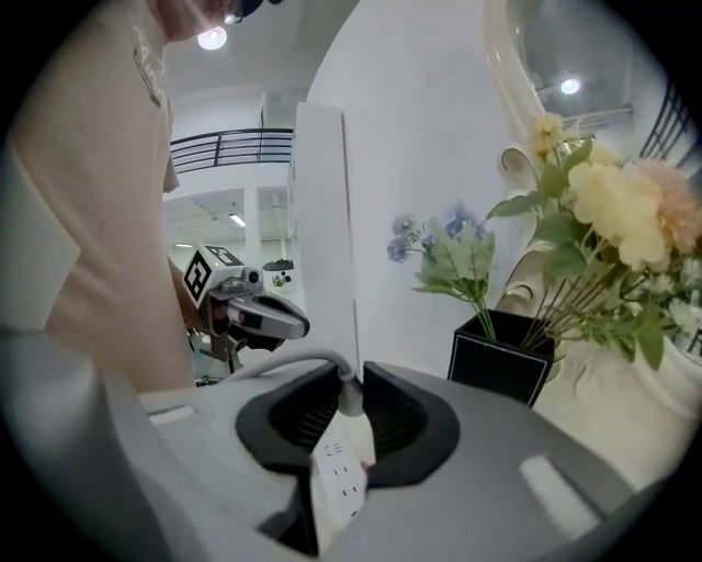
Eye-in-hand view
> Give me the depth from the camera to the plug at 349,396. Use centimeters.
10 centimeters
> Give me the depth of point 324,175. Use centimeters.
76 centimeters
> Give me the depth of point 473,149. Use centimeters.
23 centimeters
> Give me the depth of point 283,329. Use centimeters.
18 centimeters
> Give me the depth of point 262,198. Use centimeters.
287 centimeters
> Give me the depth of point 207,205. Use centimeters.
266 centimeters
